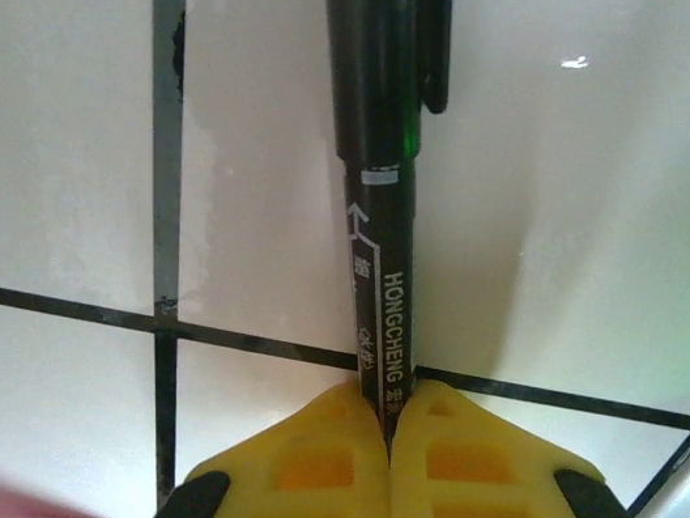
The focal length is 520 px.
Operator: To get the tool pointing straight at the black pen located at (382,156), which way do I go and by how much in centimeters? Round it.
Robot: Shift 0 centimetres to the left and 5 centimetres up.
